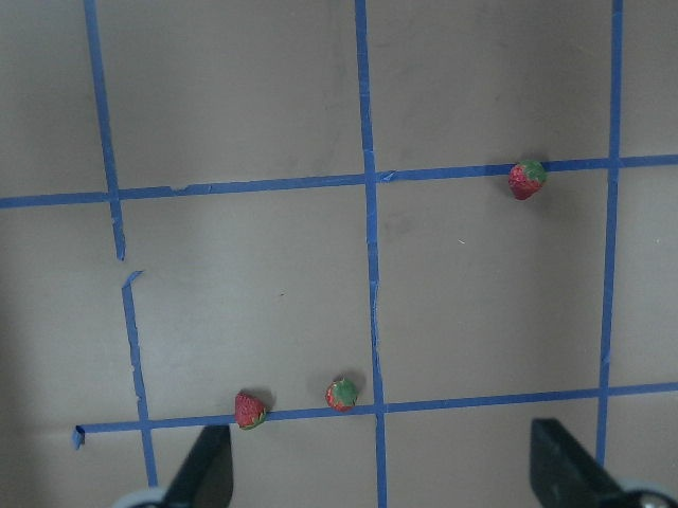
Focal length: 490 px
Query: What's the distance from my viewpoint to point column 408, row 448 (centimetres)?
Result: 52.9 centimetres.
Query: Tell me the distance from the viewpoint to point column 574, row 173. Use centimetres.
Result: 47.6 centimetres.
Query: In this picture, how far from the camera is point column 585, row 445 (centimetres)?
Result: 53.5 centimetres.
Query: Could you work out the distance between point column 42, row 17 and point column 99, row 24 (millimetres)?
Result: 49 millimetres.
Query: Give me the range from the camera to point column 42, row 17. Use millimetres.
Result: 434 millimetres.
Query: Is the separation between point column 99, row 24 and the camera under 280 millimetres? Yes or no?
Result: No.
